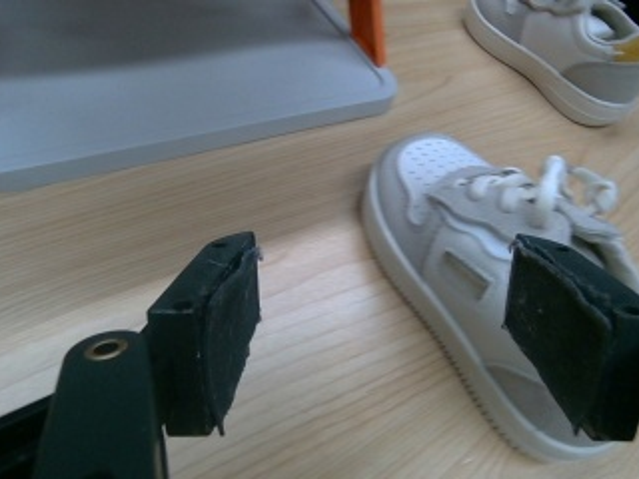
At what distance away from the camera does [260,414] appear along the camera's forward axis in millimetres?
165

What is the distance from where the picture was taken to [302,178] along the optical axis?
23.8 cm

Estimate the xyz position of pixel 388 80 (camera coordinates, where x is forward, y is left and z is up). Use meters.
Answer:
(0.283, -0.045, 0.104)

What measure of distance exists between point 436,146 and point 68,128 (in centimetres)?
18.1

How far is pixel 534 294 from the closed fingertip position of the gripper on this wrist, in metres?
0.040

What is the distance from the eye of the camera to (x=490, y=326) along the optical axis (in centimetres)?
15.8

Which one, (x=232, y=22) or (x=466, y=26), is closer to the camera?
(x=232, y=22)

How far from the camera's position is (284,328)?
0.612 ft

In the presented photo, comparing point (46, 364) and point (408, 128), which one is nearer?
point (46, 364)

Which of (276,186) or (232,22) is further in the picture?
(232,22)

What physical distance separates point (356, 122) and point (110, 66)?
0.475 ft

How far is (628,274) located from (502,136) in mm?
158

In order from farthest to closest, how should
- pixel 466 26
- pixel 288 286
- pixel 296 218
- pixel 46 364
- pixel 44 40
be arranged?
pixel 466 26, pixel 44 40, pixel 296 218, pixel 288 286, pixel 46 364

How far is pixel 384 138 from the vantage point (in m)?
0.267

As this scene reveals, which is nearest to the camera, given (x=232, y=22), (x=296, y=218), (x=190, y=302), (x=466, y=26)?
(x=190, y=302)

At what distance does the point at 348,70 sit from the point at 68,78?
162mm

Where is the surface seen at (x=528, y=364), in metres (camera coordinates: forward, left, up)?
(0.149, -0.074, -0.044)

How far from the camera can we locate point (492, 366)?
0.162m

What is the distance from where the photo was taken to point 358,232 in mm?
222

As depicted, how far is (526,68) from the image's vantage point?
33.4cm

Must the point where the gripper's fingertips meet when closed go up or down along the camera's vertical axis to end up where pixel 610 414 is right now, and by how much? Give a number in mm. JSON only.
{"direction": "down", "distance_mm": 20}

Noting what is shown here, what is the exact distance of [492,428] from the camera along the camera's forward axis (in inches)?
6.89

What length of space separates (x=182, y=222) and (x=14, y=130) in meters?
0.091

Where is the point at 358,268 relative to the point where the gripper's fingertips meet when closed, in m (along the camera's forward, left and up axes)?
(0.097, -0.004, -0.006)

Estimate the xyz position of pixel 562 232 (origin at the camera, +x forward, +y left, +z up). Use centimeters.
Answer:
(15.2, -8.8, 0.3)

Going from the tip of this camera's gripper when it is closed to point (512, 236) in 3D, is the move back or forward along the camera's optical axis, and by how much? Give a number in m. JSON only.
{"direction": "forward", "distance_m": 0.044}

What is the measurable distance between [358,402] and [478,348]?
52 mm
